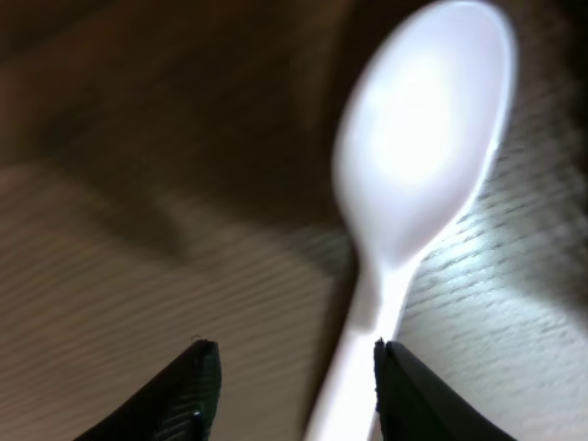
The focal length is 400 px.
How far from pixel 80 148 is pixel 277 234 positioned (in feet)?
0.170

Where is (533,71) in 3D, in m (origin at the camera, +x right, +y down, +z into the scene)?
(0.049, -0.031, 0.082)

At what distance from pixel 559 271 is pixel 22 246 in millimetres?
147

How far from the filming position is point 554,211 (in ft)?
0.320

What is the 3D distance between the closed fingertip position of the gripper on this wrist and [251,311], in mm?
26

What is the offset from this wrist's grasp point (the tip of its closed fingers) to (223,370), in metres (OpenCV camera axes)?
(-0.022, 0.016, 0.036)

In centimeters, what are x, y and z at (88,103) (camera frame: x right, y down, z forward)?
(-4.6, -2.6, 8.8)

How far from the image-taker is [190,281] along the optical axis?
0.113 m

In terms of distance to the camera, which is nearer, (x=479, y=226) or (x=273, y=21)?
(x=273, y=21)

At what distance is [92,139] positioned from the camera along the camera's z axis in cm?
9.2

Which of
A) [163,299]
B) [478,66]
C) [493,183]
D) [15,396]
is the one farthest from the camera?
[15,396]

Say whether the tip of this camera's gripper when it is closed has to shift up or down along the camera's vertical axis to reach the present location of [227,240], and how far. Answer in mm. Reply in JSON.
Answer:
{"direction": "up", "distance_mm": 28}

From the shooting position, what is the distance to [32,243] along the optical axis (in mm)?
108

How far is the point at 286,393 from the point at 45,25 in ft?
0.407

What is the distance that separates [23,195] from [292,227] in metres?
0.069

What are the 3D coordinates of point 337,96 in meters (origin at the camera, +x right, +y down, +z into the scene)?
(0.009, -0.027, 0.086)

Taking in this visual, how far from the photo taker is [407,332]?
0.120 metres

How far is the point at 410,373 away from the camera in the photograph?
73 millimetres

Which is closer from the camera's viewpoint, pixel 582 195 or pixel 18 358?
pixel 582 195

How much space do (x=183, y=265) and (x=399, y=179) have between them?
62mm

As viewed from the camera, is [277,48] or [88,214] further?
[88,214]

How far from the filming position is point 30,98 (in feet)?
0.289

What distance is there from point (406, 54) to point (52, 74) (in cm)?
7.4

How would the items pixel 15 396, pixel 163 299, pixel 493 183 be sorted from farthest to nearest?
pixel 15 396, pixel 163 299, pixel 493 183

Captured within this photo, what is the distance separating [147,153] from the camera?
9.4 cm

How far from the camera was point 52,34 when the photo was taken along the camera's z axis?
0.267 ft

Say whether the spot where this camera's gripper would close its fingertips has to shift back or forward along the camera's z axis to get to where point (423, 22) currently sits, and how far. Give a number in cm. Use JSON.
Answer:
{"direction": "back", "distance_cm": 2.3}
